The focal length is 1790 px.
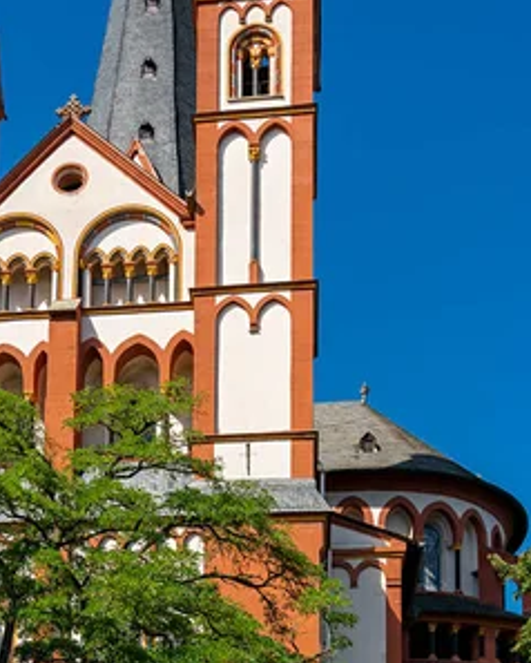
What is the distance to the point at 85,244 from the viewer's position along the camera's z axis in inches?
1653

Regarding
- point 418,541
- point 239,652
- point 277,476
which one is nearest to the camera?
point 239,652

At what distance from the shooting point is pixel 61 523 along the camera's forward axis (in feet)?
105

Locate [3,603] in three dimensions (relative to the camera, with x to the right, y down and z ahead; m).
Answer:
(-4.81, 4.99, 32.51)

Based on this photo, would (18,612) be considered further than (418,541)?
No

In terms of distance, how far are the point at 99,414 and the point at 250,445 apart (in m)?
6.62

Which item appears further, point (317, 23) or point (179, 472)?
point (317, 23)

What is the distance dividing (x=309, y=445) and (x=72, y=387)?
564 centimetres

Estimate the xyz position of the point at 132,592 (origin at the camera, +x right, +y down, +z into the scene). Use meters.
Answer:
(-2.24, 4.42, 30.05)

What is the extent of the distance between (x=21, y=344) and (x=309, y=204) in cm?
740

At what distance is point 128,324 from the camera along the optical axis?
41.1 metres

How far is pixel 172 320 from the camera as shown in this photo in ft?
135

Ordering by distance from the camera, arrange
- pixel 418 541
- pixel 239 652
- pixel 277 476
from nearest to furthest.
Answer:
pixel 239 652 < pixel 277 476 < pixel 418 541

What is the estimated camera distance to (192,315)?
40.6 meters

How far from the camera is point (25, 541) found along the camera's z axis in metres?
31.6

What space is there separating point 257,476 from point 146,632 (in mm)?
8365

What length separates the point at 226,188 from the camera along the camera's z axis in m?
41.3

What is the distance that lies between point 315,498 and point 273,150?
8.61m

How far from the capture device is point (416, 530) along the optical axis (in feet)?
163

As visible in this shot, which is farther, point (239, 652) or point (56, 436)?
point (56, 436)

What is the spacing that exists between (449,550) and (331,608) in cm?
1412

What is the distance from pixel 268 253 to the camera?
134 ft

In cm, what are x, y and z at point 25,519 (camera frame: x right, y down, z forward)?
(-435, 340, 3224)
